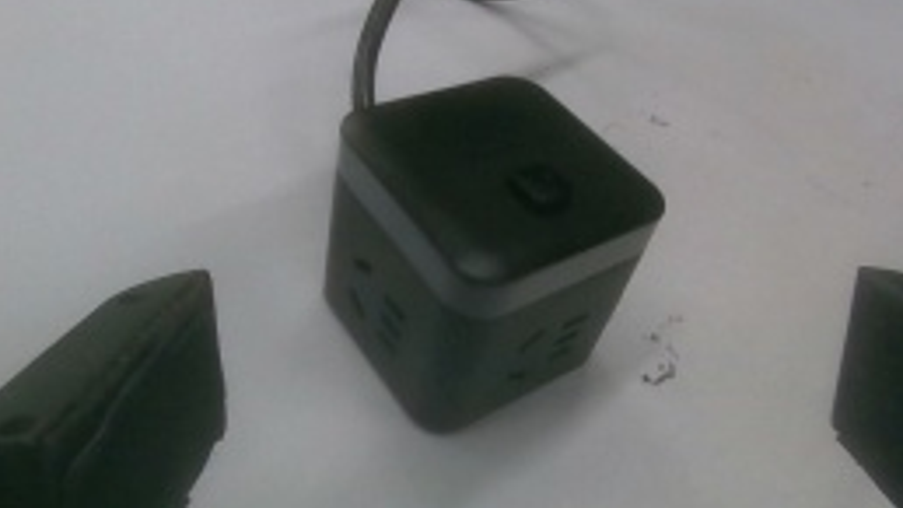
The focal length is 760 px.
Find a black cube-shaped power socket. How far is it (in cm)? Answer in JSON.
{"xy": [495, 211], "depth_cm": 15.9}
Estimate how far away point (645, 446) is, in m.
0.196
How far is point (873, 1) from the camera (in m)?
0.442
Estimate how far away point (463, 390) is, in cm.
17.5
